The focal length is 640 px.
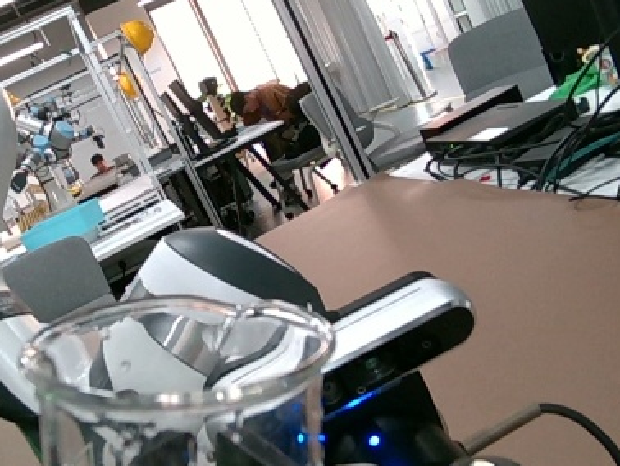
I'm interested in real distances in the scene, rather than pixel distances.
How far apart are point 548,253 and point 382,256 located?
0.892 feet

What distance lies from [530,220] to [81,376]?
81.5 cm

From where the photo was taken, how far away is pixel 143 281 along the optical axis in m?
0.29

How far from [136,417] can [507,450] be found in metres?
0.45

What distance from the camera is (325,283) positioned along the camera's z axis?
3.179 feet

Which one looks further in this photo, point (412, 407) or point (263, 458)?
point (412, 407)

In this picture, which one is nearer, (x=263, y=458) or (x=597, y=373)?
(x=263, y=458)

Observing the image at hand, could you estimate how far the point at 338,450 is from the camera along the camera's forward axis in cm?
22.3

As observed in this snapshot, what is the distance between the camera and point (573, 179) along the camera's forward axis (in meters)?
0.95

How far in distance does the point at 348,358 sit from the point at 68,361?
0.12 metres

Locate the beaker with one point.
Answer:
(176,430)

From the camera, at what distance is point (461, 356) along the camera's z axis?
24.79 inches

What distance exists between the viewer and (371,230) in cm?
109.8

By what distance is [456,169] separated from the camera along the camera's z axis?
1.20m

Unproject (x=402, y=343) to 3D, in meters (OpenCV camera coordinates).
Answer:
(0.030, 0.036, 0.213)

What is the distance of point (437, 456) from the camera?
0.21m

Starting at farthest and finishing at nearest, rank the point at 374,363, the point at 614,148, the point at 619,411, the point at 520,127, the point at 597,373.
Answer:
the point at 520,127 > the point at 614,148 > the point at 597,373 > the point at 619,411 > the point at 374,363

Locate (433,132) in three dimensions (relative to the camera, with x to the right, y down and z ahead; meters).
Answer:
(0.265, -0.221, 1.395)
